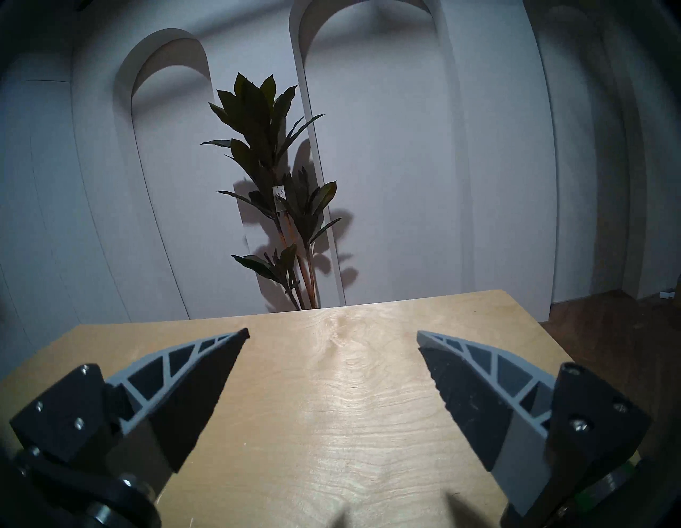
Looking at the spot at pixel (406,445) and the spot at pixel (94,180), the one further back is the spot at pixel (94,180).
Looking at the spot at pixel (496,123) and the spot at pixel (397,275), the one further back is the spot at pixel (397,275).
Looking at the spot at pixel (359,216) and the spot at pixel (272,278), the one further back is the spot at pixel (359,216).
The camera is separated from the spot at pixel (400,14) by 1.22 m.
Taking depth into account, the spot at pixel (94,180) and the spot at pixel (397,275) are 2.24 m apart.
